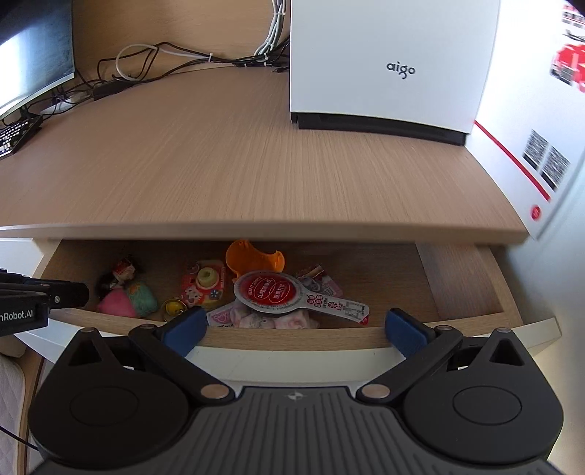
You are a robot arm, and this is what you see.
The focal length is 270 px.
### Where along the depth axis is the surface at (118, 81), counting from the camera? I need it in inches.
Around 17.6 inches

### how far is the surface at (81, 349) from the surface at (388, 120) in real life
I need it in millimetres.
Around 312 millimetres

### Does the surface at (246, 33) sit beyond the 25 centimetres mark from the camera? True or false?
True

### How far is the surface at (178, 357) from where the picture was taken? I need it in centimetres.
Around 7.1 centimetres

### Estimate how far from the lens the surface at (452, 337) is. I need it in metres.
Around 0.081 metres

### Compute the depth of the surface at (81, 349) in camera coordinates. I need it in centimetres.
Around 6.6 centimetres

